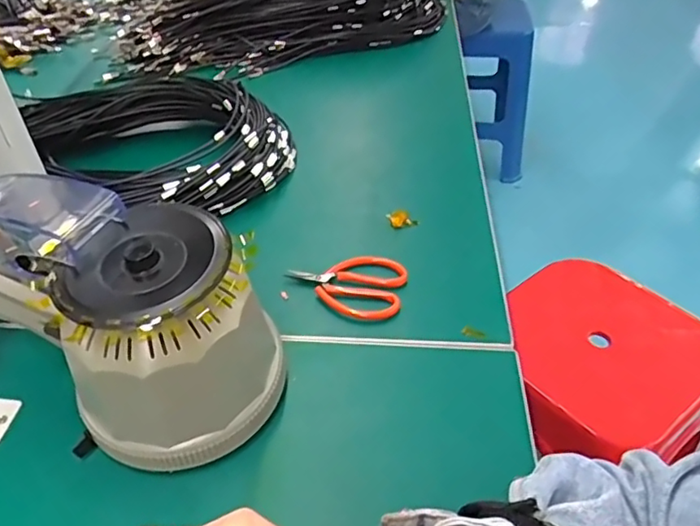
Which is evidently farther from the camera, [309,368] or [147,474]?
[309,368]

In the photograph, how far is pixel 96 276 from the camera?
37.2 cm

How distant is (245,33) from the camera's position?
94.3 centimetres

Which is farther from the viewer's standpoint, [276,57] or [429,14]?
[429,14]

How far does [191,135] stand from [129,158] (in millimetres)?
98

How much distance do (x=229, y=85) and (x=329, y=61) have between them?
0.31 meters

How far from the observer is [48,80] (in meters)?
0.92

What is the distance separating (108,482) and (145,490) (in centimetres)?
3.0

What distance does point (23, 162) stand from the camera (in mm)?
501

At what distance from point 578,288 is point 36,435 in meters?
0.74

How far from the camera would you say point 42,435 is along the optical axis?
445 millimetres

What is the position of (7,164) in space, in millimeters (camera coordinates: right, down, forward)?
(-302, -86, 492)

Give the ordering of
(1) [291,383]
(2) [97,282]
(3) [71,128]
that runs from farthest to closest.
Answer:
1. (3) [71,128]
2. (1) [291,383]
3. (2) [97,282]

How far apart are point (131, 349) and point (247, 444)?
133 millimetres

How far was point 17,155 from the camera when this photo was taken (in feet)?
1.62

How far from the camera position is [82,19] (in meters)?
1.10

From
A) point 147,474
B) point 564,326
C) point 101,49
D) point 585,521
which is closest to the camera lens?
point 585,521

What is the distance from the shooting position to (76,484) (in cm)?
41.1

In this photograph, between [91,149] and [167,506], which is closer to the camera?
[167,506]

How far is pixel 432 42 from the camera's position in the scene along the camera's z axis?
0.99 meters

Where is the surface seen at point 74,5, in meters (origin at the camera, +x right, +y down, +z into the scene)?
(-0.551, -0.514, 1.121)

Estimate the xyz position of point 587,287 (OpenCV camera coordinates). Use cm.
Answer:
(35.3, 3.7, 88.0)

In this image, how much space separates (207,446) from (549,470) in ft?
0.75
